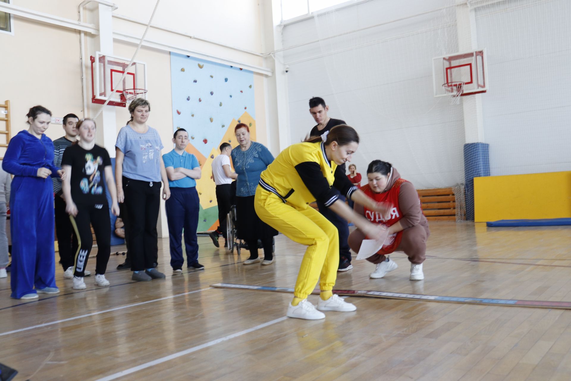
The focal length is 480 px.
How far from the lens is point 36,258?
3.49 meters

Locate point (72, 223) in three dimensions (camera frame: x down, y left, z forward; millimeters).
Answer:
(243, 1578, 3570)

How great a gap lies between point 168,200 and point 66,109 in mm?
4432

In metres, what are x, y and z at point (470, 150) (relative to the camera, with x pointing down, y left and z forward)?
(-0.77, -3.55, 9.28)

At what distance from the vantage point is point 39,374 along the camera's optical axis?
1.83 m

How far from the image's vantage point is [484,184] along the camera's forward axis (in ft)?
29.6

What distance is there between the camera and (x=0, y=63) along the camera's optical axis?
6.95m

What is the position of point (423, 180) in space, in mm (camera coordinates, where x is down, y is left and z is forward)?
(-210, -2819, 9891)

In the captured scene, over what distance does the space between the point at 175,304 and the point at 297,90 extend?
928cm

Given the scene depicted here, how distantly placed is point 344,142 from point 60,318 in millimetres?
1892

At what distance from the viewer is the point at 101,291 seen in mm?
3645

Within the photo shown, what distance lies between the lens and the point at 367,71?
33.0 feet

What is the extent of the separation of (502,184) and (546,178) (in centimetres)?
71

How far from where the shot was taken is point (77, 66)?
796 cm

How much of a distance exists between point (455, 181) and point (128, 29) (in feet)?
22.6

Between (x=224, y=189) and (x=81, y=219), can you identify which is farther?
(x=224, y=189)

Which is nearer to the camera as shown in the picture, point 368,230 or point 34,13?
point 368,230

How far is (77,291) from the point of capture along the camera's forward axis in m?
3.65

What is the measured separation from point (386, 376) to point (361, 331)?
1.82ft

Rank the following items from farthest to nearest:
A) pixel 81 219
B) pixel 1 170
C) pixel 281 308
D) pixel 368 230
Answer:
pixel 1 170 → pixel 81 219 → pixel 281 308 → pixel 368 230

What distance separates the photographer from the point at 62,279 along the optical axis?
14.3 ft

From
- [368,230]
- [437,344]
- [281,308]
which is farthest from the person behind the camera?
[281,308]

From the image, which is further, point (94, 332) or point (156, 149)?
point (156, 149)
